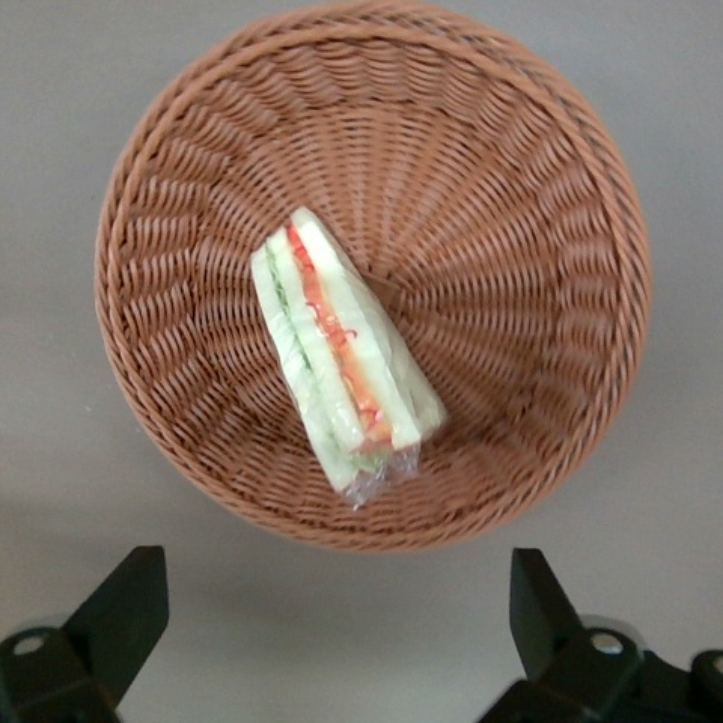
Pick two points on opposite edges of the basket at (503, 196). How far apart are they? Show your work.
Physical size ≈ 28.8 cm
Opposite edges: (212, 50), (534, 501)
Size in the image = √((534 - 212)² + (501 - 50)²) = 554 px
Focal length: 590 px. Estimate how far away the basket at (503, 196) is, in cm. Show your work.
Distance from the camera = focal length · physical size / size in the image = 590 · 28.8 / 554 = 30.7 cm
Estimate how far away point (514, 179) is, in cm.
32.4
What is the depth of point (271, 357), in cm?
36.3
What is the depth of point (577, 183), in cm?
29.2
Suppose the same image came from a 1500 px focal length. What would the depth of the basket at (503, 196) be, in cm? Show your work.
Distance from the camera = focal length · physical size / size in the image = 1500 · 28.8 / 554 = 78.0 cm
